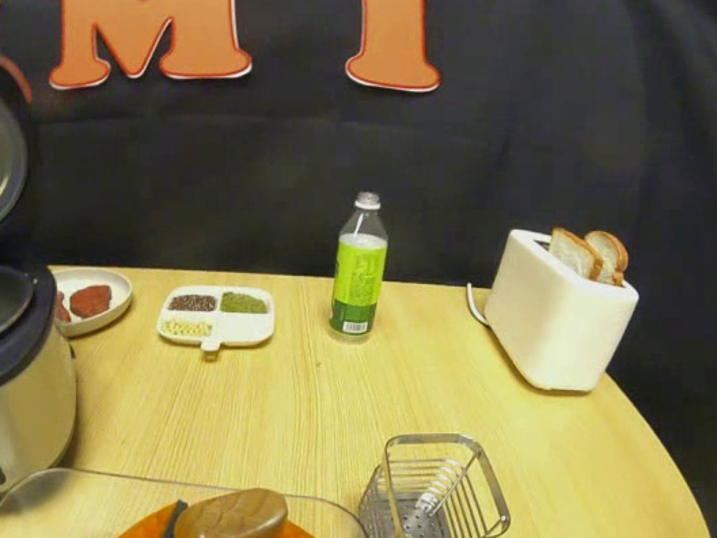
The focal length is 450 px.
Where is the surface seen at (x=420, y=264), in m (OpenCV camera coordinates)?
(0.118, -0.012, 0.815)

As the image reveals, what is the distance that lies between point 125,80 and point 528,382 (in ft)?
2.548

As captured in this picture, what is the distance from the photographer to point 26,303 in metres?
0.235

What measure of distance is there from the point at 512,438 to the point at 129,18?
839 millimetres

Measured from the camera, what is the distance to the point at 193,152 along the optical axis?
0.659m

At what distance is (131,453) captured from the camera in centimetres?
29.3

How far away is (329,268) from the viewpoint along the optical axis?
0.795m

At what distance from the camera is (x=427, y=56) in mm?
659

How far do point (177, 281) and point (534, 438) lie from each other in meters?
0.582

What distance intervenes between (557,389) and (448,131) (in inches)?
19.26

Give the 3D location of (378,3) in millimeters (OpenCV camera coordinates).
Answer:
(79, -499, 606)

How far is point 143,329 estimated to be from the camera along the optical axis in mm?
498

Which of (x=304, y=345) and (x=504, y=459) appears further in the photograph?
(x=304, y=345)

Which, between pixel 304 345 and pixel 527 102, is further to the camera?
pixel 527 102

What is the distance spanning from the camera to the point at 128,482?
253 millimetres

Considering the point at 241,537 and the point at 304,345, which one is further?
the point at 304,345

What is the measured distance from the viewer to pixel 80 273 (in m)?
0.599

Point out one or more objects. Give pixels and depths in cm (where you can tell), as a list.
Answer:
- clear glass dish (15,497)
- white toaster (558,314): 46.8 cm
- wooden spoon (228,535): 8.4 cm
- small plate (87,300): 51.5 cm
- green bottle (357,284): 52.4 cm
- wire chopstick holder (433,508)
